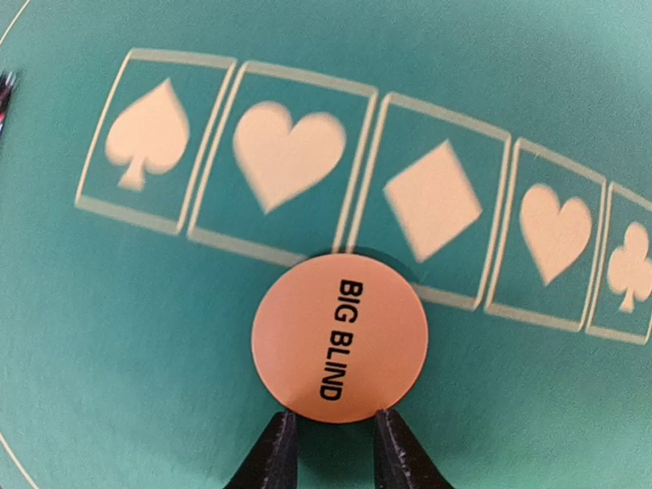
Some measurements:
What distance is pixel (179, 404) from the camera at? The z-distance from the camera to pixel (179, 404) is 9.3cm.
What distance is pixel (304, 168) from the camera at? The z-distance from the camera to pixel (304, 168) is 9.6cm.
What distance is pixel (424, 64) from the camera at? The z-distance from the camera to pixel (424, 64) is 9.8cm.
